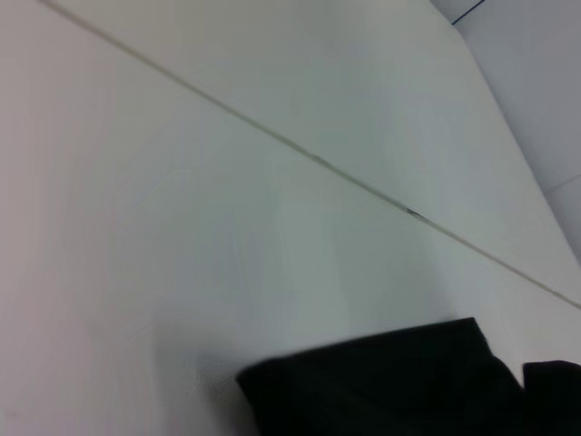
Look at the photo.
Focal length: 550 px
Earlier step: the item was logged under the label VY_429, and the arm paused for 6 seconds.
Measure how much further back pixel (556, 207) is relative to pixel (275, 205). Use inches. Answer: 22.5 in
From the camera, how far is pixel (167, 149)? Use inches. Answer: 9.9 in
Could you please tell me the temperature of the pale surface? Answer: I'm afraid I can't tell the surface's temperature from the photo.
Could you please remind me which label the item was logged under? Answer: The item was logged under the label VY_429.
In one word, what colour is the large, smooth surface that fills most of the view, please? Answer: White
please estimate depth for the spot at pixel (390, 382)
Use inches. Answer: 11.0 in
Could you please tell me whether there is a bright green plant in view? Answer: No, there is no bright green plant in view.
